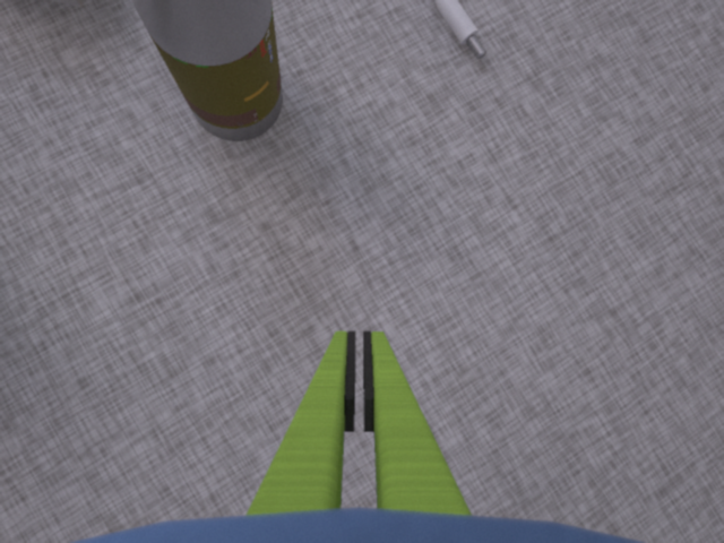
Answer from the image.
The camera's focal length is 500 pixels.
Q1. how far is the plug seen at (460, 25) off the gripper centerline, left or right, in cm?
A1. 4.8 cm right

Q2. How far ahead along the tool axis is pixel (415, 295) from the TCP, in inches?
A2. ~4.1 in

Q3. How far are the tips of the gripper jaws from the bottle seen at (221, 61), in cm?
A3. ~10.5 cm

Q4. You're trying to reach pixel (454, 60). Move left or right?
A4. Right

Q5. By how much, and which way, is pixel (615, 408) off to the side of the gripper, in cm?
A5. 12.0 cm right

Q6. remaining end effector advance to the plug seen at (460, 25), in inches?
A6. ~5.8 in

